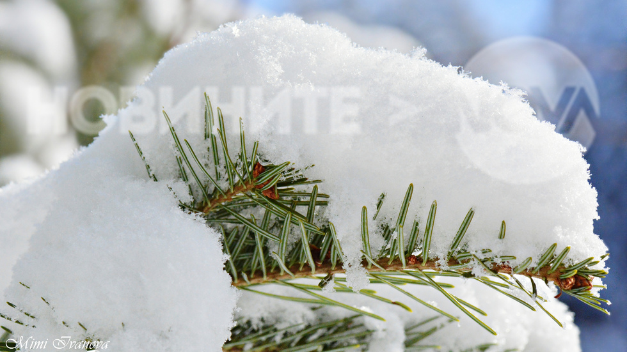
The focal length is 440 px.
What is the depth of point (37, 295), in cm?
14.6
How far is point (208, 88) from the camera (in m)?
0.162
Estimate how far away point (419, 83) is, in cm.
16.1
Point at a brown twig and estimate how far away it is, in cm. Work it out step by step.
Pixel: (417, 266)
Edge pixels: (235, 281), (588, 278)
Size in the image = sqrt((588 - 235)**2 + (281 - 278)**2) = 353 px
True size ~ 13.2 cm
Depth = focal length * true size / size in the image = 440 * 13.2 / 353 = 16.5 cm
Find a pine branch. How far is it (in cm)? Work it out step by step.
Pixel: (326, 243)
Edge pixels: (147, 169), (604, 310)
Size in the image = sqrt((604 - 147)**2 + (310 - 169)**2) = 478 px
True size ~ 17.8 cm
Depth = focal length * true size / size in the image = 440 * 17.8 / 478 = 16.4 cm
